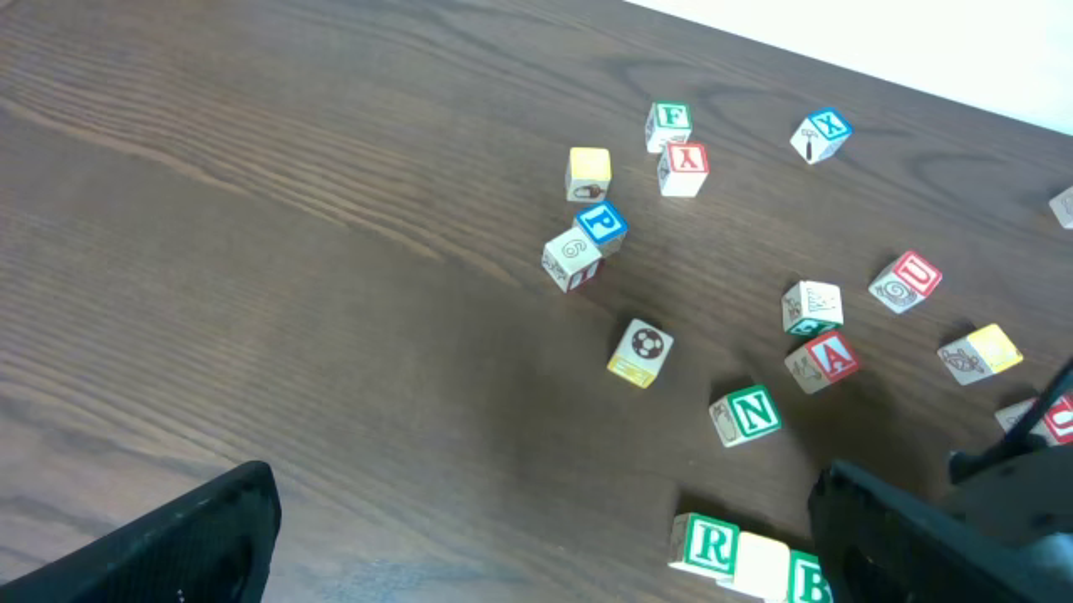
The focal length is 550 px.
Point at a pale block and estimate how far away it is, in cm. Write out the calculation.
Location: (572, 257)
Endpoints: (550, 275), (591, 243)
Size in pixels = √((591 - 550)² + (275 - 243)²) = 52 px
True size ≈ 3.7 cm
Depth = focal length × true size / size in pixels = 550 × 3.7 / 52 = 39.1 cm
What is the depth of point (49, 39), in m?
0.465
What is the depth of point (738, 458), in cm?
36.1
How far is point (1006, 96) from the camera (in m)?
0.515
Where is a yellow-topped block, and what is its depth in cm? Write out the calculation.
Location: (1000, 354)
Endpoints: (981, 330), (1008, 365)
Size in pixels = √((1008 - 981)² + (365 - 330)²) = 44 px
True size ≈ 2.9 cm
Depth = focal length × true size / size in pixels = 550 × 2.9 / 44 = 36.2 cm
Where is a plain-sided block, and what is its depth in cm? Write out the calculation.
Location: (642, 350)
Endpoints: (628, 378), (653, 329)
Size in pixels = √((653 - 628)² + (378 - 329)²) = 55 px
True size ≈ 3.7 cm
Depth = focal length × true size / size in pixels = 550 × 3.7 / 55 = 37.0 cm
